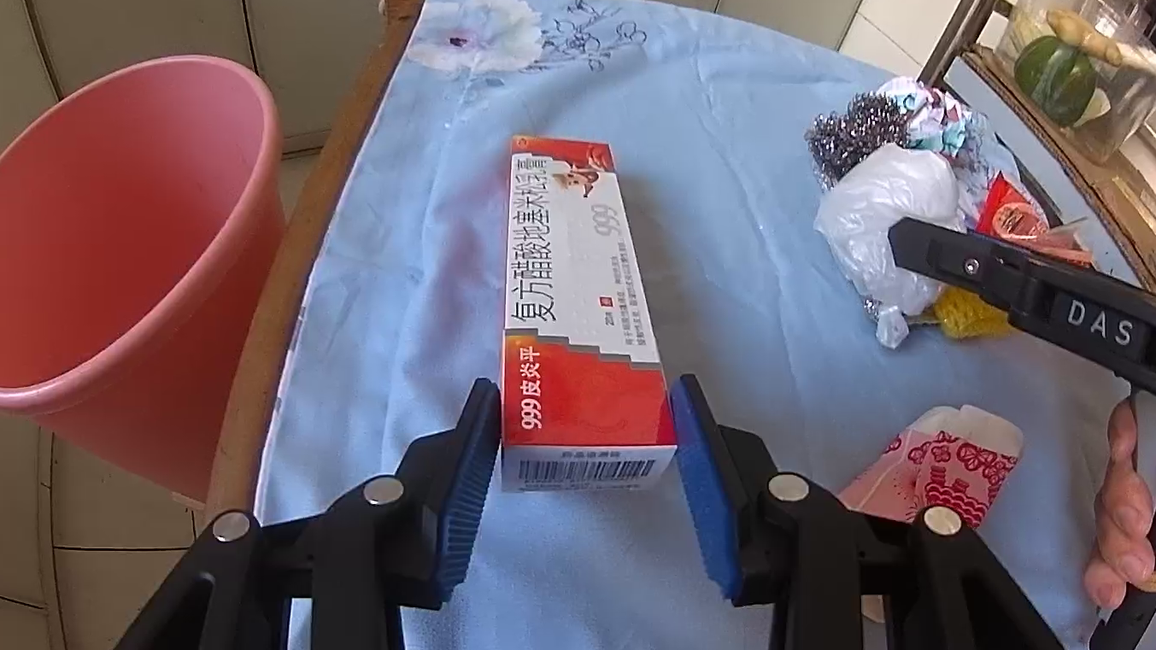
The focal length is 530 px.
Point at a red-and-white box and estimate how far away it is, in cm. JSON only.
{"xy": [583, 390], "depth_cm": 12.2}
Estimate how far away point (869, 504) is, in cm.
14.1
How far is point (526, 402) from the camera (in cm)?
11.7
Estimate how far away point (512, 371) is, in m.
0.122
